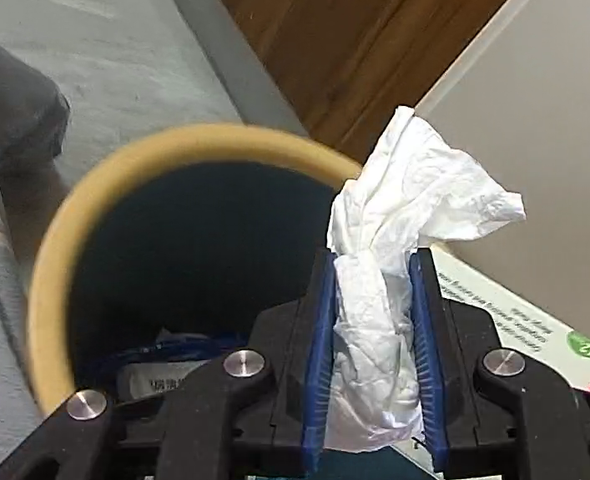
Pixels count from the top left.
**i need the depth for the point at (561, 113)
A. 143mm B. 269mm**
B. 269mm

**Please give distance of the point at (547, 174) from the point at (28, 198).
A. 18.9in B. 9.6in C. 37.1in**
A. 18.9in

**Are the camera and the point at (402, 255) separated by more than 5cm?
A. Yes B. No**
A. Yes

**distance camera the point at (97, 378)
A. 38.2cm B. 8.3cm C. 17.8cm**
A. 38.2cm

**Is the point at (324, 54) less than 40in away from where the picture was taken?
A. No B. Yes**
B. Yes

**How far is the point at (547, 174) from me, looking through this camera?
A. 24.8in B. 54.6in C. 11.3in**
C. 11.3in

